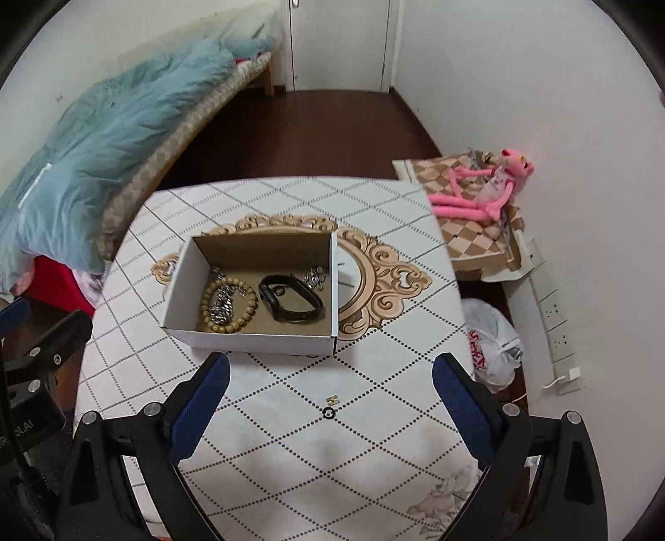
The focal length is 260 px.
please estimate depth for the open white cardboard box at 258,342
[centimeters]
23.8 cm
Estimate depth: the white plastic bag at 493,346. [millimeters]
541 mm
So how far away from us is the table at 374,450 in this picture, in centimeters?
22.5 cm
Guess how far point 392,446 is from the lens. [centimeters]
22.6 cm
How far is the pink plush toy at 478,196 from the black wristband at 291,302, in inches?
27.7 in
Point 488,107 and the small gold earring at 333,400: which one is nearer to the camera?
the small gold earring at 333,400
